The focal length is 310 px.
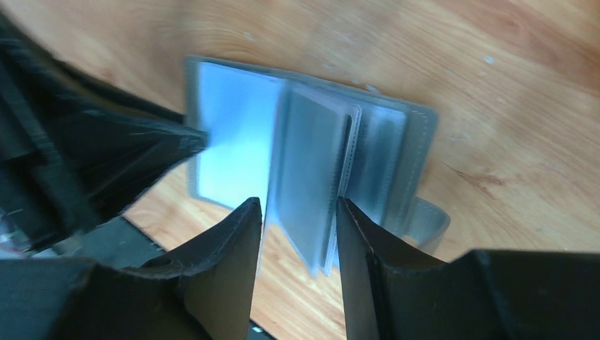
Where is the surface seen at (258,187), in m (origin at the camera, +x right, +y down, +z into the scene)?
(-0.028, 0.012, 0.204)

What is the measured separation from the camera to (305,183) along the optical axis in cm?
17.6

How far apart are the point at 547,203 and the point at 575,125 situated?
0.039 metres

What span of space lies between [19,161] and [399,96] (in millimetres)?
169

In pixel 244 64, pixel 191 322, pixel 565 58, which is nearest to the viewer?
pixel 191 322

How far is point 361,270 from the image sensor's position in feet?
0.278

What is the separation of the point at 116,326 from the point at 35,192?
11.8 cm

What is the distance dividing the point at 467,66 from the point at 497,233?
89 mm

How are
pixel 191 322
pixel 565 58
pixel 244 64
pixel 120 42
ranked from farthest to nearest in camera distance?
pixel 120 42 → pixel 244 64 → pixel 565 58 → pixel 191 322

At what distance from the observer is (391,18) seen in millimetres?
149

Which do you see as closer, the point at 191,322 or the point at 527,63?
the point at 191,322

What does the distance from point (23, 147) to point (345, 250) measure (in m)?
0.126

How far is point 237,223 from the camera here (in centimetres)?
10.6

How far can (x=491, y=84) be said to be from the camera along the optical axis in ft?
0.468

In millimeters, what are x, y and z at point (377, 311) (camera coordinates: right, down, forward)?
(17, 32, 69)

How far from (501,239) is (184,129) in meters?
0.188

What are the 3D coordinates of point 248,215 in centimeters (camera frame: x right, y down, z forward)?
(-2.0, 1.7, 11.7)

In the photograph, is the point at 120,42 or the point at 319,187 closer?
the point at 319,187

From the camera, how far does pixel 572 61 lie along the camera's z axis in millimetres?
130

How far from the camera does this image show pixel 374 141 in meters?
0.162

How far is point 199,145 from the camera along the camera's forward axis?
19.7 cm

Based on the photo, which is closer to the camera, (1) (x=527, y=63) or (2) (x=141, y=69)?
(1) (x=527, y=63)

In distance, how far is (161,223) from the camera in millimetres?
262
